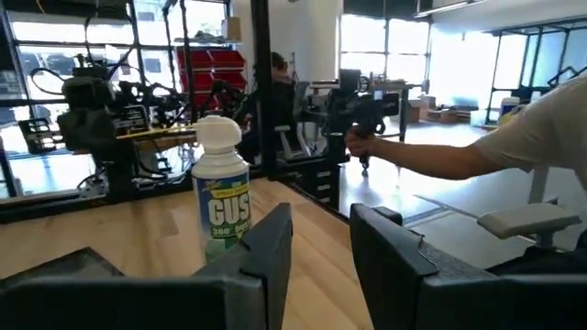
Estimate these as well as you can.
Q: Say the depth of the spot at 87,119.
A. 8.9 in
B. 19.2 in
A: B.
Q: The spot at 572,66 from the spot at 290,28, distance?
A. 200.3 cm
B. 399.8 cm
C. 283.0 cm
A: B.
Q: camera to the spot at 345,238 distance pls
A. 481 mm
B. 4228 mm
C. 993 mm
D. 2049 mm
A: A.
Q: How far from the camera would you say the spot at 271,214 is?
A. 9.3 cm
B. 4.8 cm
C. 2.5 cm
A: A.
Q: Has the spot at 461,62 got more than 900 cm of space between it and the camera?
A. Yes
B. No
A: B.
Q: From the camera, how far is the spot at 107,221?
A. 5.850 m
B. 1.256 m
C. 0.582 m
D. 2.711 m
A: C.
